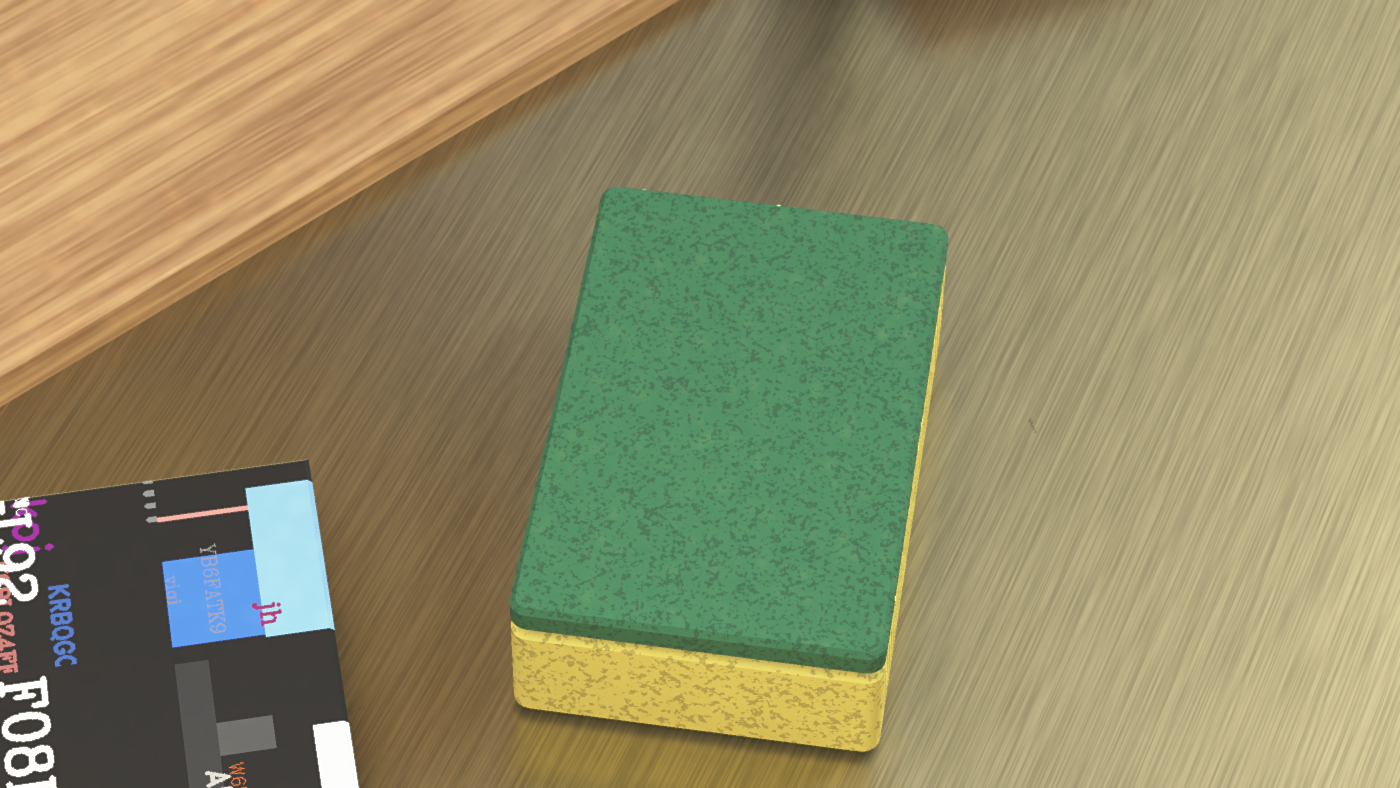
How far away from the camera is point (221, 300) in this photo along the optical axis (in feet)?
2.471

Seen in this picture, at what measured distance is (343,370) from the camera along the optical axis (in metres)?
0.742

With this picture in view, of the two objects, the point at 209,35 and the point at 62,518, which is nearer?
the point at 62,518

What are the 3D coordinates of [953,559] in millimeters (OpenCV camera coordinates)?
(46, 30, 715)

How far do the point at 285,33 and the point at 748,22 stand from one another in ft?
0.310

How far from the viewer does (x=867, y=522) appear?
0.682 metres

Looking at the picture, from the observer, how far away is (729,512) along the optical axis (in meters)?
0.683

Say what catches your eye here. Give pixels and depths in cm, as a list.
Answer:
- sponge [731, 470]: 68.9 cm

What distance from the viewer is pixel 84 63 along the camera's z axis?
782 mm

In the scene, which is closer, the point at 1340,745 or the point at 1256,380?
the point at 1340,745

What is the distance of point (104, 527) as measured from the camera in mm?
684

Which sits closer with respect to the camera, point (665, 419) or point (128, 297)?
point (665, 419)

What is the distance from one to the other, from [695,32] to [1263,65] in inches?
4.55

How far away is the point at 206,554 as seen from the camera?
0.680 metres

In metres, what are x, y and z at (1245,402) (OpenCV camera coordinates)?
(0.103, 0.002, 0.739)

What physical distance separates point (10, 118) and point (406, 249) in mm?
84

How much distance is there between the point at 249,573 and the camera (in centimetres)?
67.7

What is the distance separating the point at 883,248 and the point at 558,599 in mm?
99
